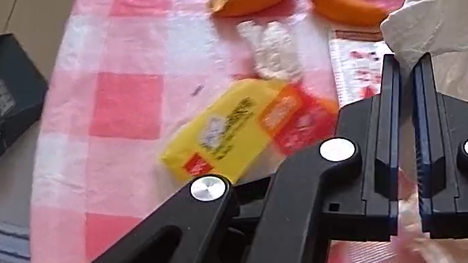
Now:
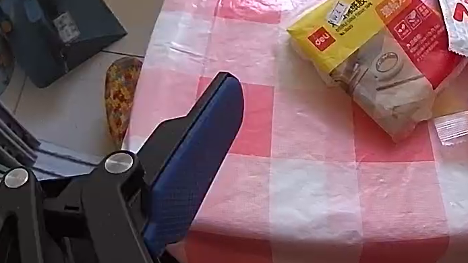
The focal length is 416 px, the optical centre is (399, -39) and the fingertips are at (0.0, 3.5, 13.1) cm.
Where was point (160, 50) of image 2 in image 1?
[43, 183]
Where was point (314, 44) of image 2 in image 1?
[190, 174]
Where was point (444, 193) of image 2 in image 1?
out of view
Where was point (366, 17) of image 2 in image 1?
[247, 132]
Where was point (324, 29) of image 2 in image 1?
[199, 155]
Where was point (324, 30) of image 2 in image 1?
[198, 155]
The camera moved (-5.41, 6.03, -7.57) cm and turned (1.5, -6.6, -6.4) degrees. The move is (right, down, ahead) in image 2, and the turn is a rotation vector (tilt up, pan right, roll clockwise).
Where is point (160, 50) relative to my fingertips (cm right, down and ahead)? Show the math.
In image 1: (43, 183)
Lens distortion: too large to triangulate
Estimated depth: about 27.0 cm
Right of the camera: about -17.9 cm
Down from the camera: about 6.6 cm
Offset = (right, down, depth) - fingertips = (-17.9, 6.6, 27.0) - (0.0, 3.5, 13.1) = (-17.9, 3.1, 13.9) cm
Between the fingers? no
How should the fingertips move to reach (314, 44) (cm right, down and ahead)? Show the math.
In image 1: (190, 174)
Lens distortion: too large to triangulate
Estimated depth: about 28.7 cm
Right of the camera: about -6.0 cm
Down from the camera: about 5.9 cm
Offset = (right, down, depth) - fingertips = (-6.0, 5.9, 28.7) - (0.0, 3.5, 13.1) = (-6.0, 2.4, 15.6) cm
Between the fingers? no
